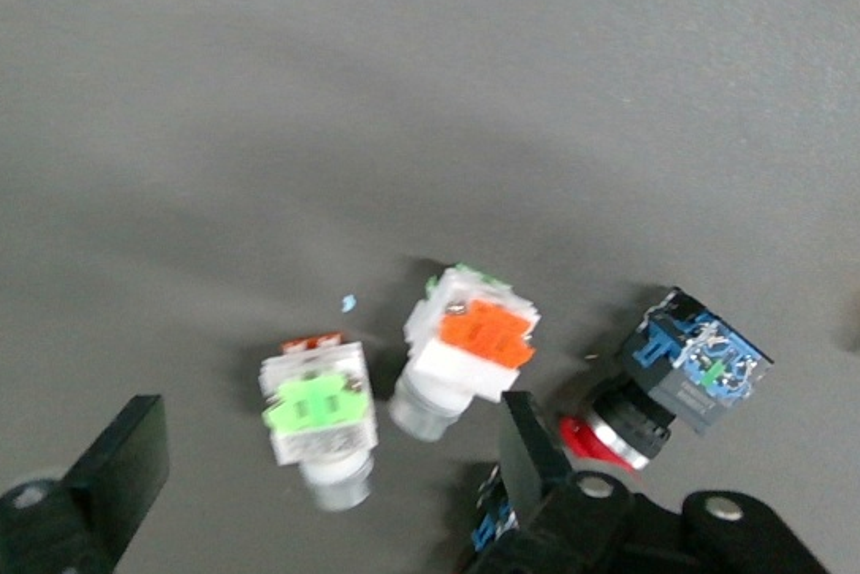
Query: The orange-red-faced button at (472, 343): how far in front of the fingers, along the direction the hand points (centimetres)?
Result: approximately 5.3 centimetres
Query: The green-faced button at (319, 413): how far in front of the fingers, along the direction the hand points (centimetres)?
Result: approximately 5.6 centimetres
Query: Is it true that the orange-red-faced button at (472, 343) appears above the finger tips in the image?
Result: yes
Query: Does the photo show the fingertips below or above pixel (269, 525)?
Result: above
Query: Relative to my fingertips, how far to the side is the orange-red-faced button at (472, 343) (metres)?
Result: right by 0.045 metres
